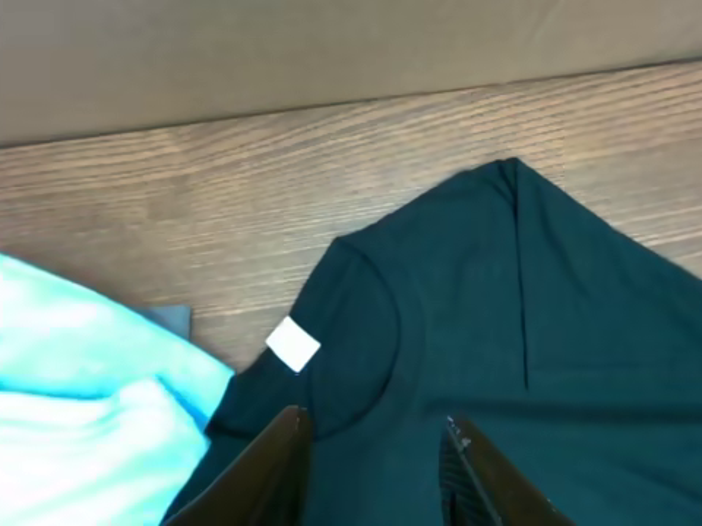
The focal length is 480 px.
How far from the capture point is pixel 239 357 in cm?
36.4

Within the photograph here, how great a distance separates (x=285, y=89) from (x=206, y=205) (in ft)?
0.366

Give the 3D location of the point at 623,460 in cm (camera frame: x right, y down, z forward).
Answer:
(20.1, 14.6, 33.5)

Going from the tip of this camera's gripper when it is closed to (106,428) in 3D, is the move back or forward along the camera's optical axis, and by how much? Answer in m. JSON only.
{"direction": "forward", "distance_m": 0.169}

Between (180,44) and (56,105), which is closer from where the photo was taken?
(180,44)

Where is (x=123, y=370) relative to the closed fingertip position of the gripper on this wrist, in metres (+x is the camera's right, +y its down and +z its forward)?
(-0.140, 0.030, 0.196)

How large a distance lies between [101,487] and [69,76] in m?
0.259

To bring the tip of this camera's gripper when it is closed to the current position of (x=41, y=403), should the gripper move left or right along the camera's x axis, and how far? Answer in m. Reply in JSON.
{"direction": "left", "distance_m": 0.159}

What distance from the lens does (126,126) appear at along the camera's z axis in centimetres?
40.6

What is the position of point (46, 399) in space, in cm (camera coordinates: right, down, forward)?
(-15.3, 6.9, 24.7)

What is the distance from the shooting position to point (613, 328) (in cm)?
35.5

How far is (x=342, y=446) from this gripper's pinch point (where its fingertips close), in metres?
0.270

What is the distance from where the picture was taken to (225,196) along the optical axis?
15.47 inches

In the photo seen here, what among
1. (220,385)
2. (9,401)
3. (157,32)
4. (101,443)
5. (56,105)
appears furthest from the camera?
(56,105)

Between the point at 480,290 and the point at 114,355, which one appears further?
the point at 480,290

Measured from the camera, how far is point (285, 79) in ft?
1.180

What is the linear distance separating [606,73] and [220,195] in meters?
0.350

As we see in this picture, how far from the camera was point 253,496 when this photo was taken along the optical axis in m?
0.062

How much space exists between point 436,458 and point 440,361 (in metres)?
0.069

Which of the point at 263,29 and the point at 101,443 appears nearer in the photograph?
the point at 101,443

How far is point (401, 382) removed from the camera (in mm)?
353

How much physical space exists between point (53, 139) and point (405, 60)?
301mm

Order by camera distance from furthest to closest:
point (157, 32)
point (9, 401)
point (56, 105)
point (56, 105), point (157, 32), point (9, 401)

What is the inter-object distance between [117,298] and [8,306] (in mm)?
104

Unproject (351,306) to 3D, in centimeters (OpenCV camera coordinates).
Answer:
(0.1, 3.3, 36.7)

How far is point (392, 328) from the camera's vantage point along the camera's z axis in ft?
1.188

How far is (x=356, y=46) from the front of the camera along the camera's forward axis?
1.070ft
